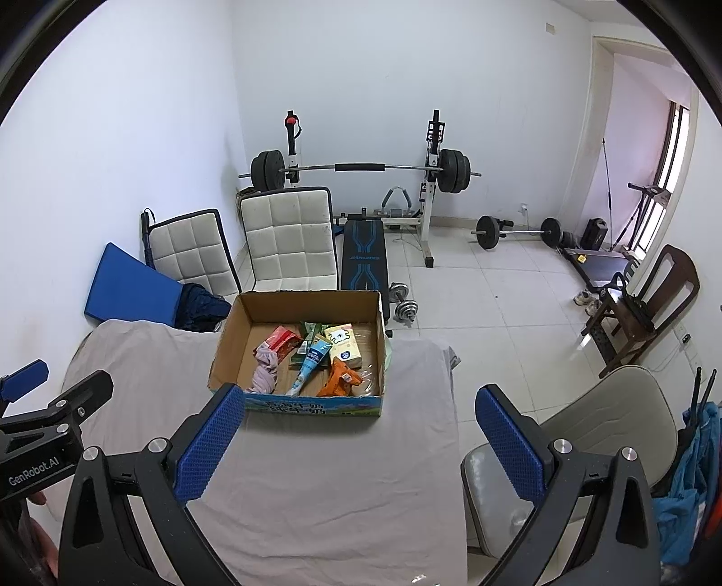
<question>Along the camera's depth axis, how much farther is the yellow pack located at column 344, row 345 than the grey cloth located at column 316, row 496? Roughly is fine.</question>
<answer>Around 174 mm.</answer>
<question>How far away from the viewer does the pink rolled cloth located at column 265, row 369 sit? Roughly is fine.</question>
<answer>Around 548 mm.</answer>
<question>I want to know how far the open cardboard box located at column 230, row 342 is from the camera. Roughly is fine.</question>
<answer>Around 570 mm.</answer>
